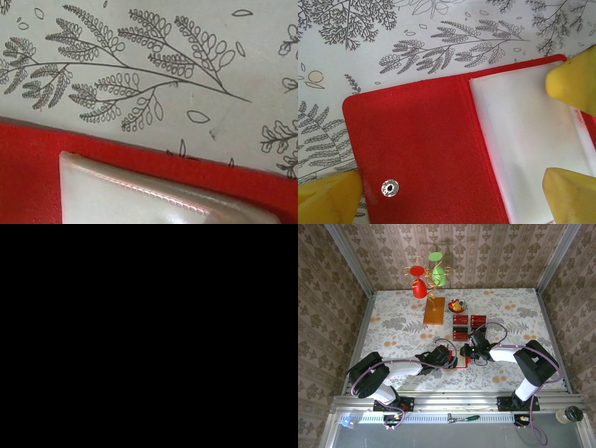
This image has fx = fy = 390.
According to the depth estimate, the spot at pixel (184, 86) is 10.0 cm from the camera.
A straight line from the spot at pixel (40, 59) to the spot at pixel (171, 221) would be 7.4 cm long.
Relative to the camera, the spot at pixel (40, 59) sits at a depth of 13.7 cm.
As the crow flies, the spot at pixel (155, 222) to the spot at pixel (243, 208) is 2.6 cm.
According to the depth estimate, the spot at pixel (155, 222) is 10.3 cm from the camera.
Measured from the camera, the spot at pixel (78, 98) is 12.7 cm away.
